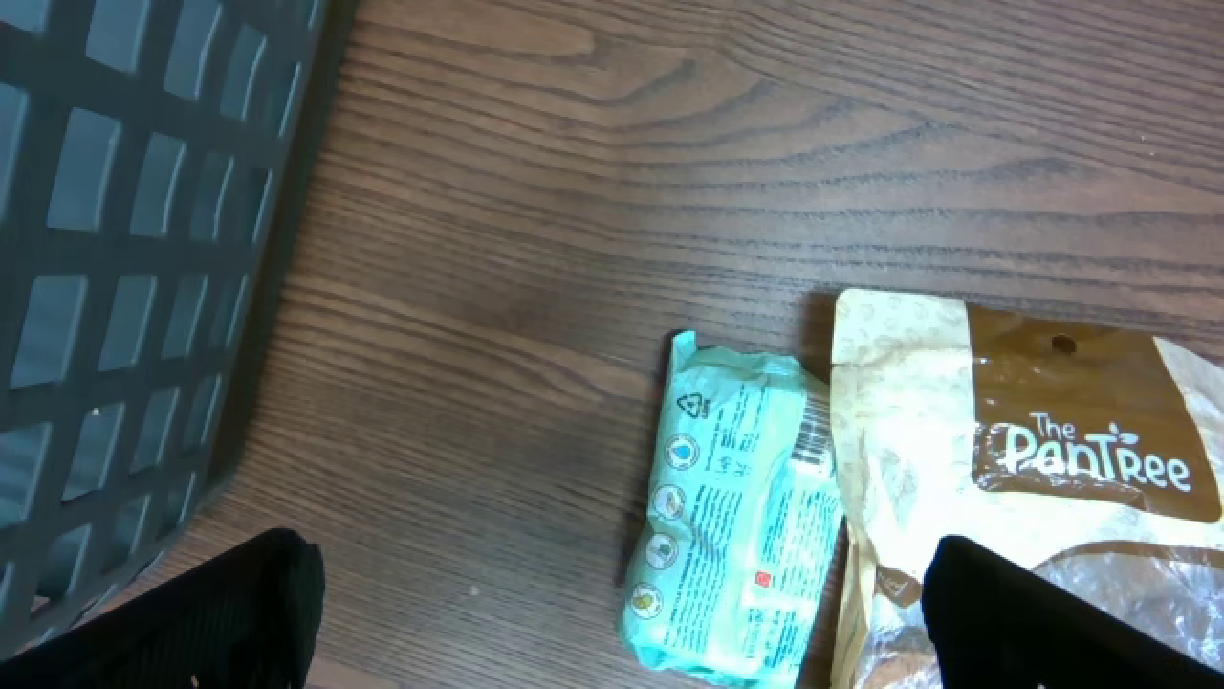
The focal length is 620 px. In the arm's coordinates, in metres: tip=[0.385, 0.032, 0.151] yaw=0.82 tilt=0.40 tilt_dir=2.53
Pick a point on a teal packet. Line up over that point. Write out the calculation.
Teal packet: pixel (733, 555)
Spot straight below the gripper: (634, 407)
Offset right in the picture ≈ 0.037 m
Offset up in the picture ≈ -0.050 m
Picture right, in the arm's axes = (cos(yaw), sin(yaw)) = (cos(0.82), sin(0.82)) = (0.682, 0.731)
Picture up, in the arm's axes = (-sin(yaw), cos(yaw)) = (-0.731, 0.682)
Move = offset right * picture right + offset up * picture up = 0.037 * (0.682, 0.731) + (-0.050) * (-0.731, 0.682) = (0.062, -0.007) m
Goal = tip + move = (0.385, 0.032) + (0.062, -0.007) = (0.447, 0.025) m
Length of the move = sqrt(0.062^2 + (-0.007)^2) = 0.062 m
Lined up before the move (within 0.02 m)? 0.062 >= 0.02, so no
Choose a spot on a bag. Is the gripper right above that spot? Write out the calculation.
Bag: pixel (1029, 429)
Spot straight below the gripper: (634, 407)
Offset right in the picture ≈ 0.125 m
Offset up in the picture ≈ 0.003 m
Picture right, in the arm's axes = (cos(yaw), sin(yaw)) = (cos(0.82), sin(0.82)) = (0.682, 0.731)
Picture up, in the arm's axes = (-sin(yaw), cos(yaw)) = (-0.731, 0.682)
Move = offset right * picture right + offset up * picture up = 0.125 * (0.682, 0.731) + 0.003 * (-0.731, 0.682) = (0.083, 0.093) m
Goal = tip + move = (0.385, 0.032) + (0.083, 0.093) = (0.468, 0.125) m
Length of the move = sqrt(0.083^2 + 0.093^2) = 0.125 m
Lined up (within 0.02 m)? 0.125 >= 0.02, so no
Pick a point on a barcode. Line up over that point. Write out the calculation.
Barcode: pixel (809, 452)
Spot straight below the gripper: (634, 407)
Offset right in the picture ≈ 0.065 m
Offset up in the picture ≈ -0.012 m
Picture right, in the arm's axes = (cos(yaw), sin(yaw)) = (cos(0.82), sin(0.82)) = (0.682, 0.731)
Picture up, in the arm's axes = (-sin(yaw), cos(yaw)) = (-0.731, 0.682)
Move = offset right * picture right + offset up * picture up = 0.065 * (0.682, 0.731) + (-0.012) * (-0.731, 0.682) = (0.053, 0.039) m
Goal = tip + move = (0.385, 0.032) + (0.053, 0.039) = (0.438, 0.071) m
Length of the move = sqrt(0.053^2 + 0.039^2) = 0.066 m
Lined up before the move (within 0.02 m)? 0.066 >= 0.02, so no
